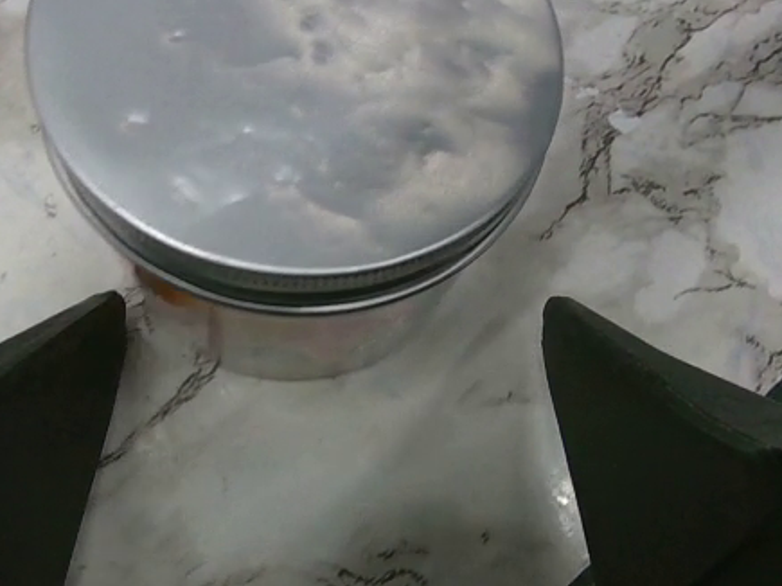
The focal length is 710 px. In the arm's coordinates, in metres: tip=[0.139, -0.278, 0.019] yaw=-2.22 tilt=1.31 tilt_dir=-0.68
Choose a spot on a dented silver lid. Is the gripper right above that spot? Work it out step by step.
Dented silver lid: at (295, 53)
Spot straight below the gripper: (331, 313)
Offset right in the image ≈ -0.010 m
Offset up in the image ≈ 0.021 m
Image right, in the arm's axes = (cos(yaw), sin(yaw)) = (cos(-2.22), sin(-2.22)) = (-0.605, -0.797)
Image up, in the arm's axes = (-sin(yaw), cos(yaw)) = (0.797, -0.605)
Move = offset right × image right + offset up × image up = -0.010 × (-0.605, -0.797) + 0.021 × (0.797, -0.605) = (0.023, -0.005) m
New position = tip + move = (0.139, -0.278) + (0.023, -0.005) = (0.162, -0.283) m
Length of the move = √(0.023² + (-0.005)²) = 0.024 m
Lined up (within 0.02 m)? 0.024 ≥ 0.02, so no
